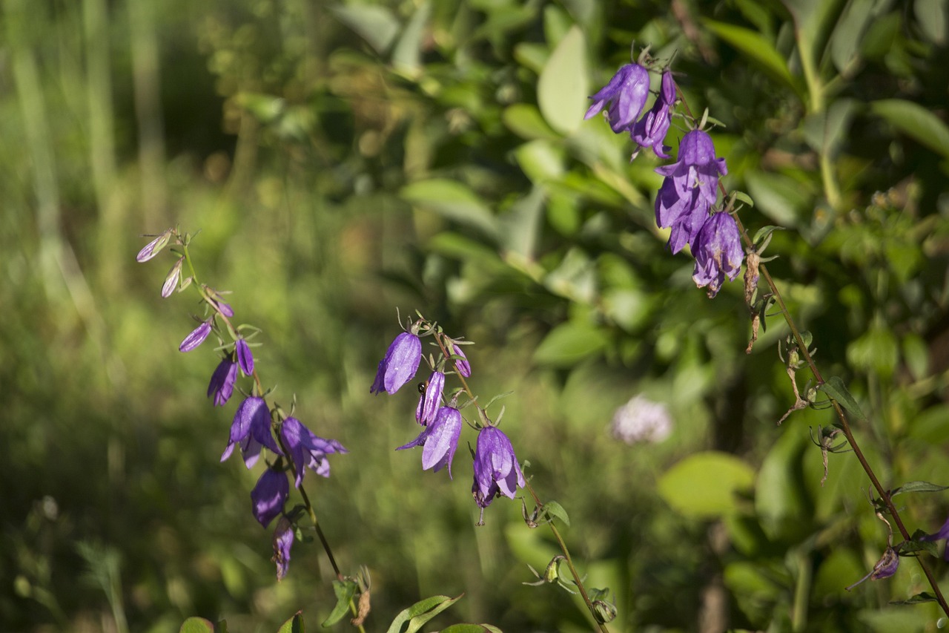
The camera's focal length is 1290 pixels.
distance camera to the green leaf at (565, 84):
53.7 cm
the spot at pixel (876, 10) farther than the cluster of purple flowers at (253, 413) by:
8.1 cm
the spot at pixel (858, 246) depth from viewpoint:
54.1 cm
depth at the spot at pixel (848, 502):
55.6 cm
